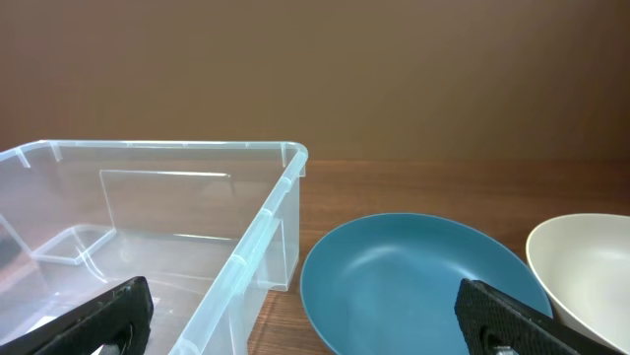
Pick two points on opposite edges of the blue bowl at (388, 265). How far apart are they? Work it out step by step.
Real size ≈ 20.1 cm
Edges: (300, 285), (536, 282)
Size in the image = √((536 − 300)² + (285 − 282)²) = 236 px
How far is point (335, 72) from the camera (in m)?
0.561
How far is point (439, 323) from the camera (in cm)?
28.9
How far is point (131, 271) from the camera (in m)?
0.377
